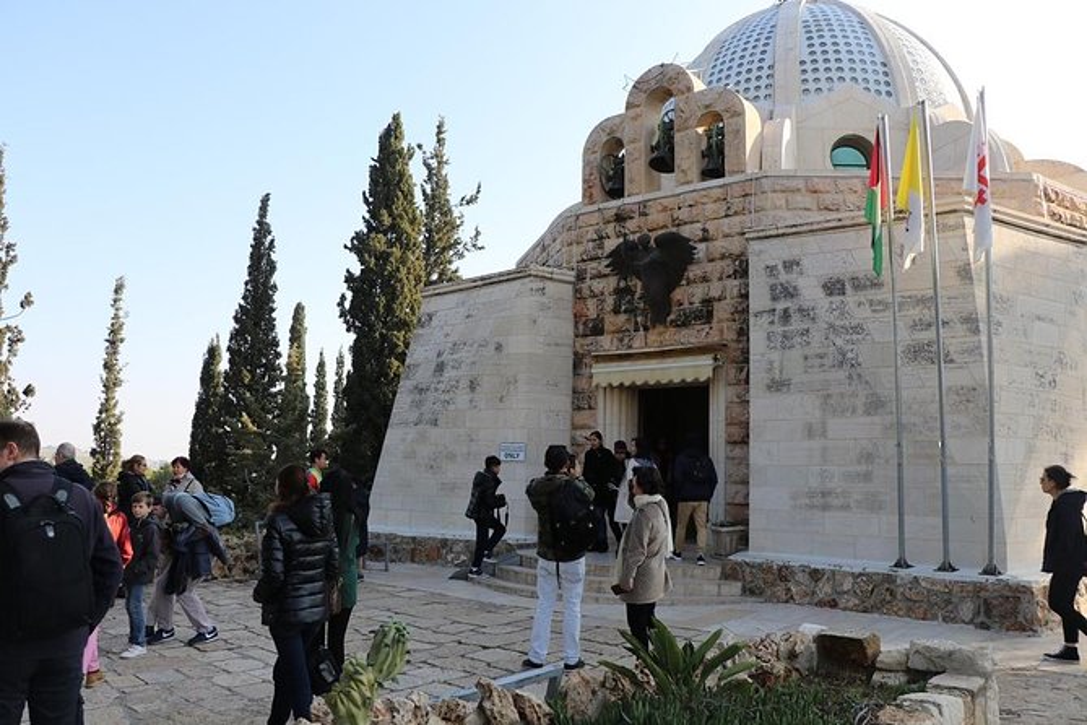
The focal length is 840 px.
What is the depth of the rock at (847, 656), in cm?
461.3
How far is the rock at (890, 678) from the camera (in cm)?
447.7
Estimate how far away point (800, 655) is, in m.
4.648
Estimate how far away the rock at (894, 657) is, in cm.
454.3
